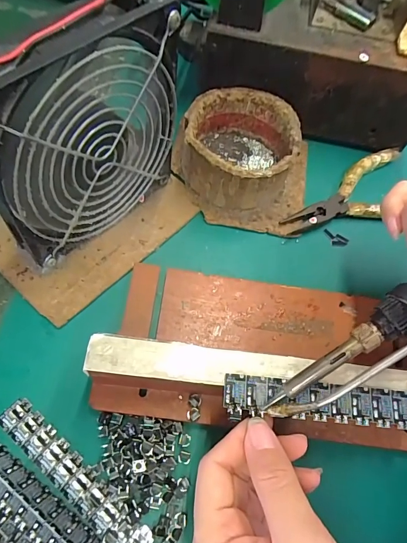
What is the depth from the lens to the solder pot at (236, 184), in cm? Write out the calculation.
Opposite edges: (238, 87), (239, 228)
Actual size across the line of sight ≈ 10.6 cm
Size in the image = √((239 - 238)² + (228 - 87)²) = 141 px
Focal length ≈ 360 px
Distance = focal length · actual size / size in the image = 360 · 10.6 / 141 = 27.1 cm
